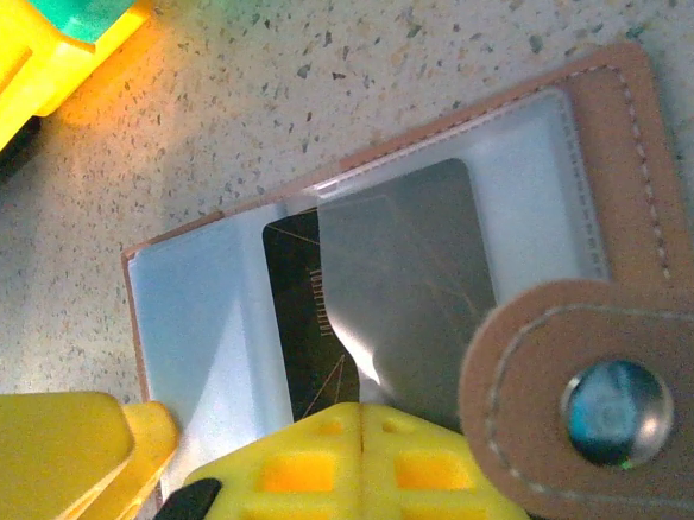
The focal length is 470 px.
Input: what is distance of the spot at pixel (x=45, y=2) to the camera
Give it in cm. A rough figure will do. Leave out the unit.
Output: 12
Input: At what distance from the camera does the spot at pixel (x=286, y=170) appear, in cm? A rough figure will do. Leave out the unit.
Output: 12
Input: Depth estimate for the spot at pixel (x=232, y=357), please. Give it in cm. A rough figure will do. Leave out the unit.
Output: 12
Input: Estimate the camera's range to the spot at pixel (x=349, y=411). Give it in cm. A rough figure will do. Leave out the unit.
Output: 9
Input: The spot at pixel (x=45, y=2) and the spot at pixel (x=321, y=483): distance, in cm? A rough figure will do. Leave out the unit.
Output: 13
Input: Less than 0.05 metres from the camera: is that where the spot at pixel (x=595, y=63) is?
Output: No.
